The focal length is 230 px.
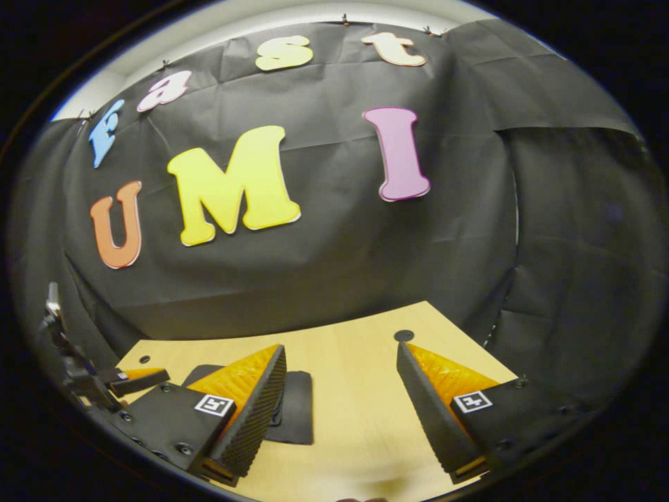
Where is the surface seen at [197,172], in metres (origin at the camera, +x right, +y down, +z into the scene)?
(-0.411, -0.269, 0.551)

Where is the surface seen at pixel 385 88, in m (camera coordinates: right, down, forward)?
(0.154, -0.580, 0.523)

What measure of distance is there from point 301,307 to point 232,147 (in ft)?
1.974

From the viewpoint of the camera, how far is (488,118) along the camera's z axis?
531mm

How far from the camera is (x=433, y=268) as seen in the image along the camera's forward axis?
0.705 metres

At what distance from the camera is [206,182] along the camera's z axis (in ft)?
1.845

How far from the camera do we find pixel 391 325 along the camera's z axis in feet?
2.101

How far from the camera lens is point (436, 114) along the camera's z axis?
1.783 ft

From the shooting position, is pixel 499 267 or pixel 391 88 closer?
pixel 391 88

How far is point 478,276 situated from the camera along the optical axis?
2.397 ft

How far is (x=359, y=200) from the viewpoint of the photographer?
61.9cm

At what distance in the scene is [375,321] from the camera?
68.4cm

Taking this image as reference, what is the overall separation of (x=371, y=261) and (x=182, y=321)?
723 millimetres

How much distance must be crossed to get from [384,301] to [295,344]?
1.082 feet

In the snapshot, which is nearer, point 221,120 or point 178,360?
point 221,120

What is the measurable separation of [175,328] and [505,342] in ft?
4.657

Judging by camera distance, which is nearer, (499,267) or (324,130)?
(324,130)
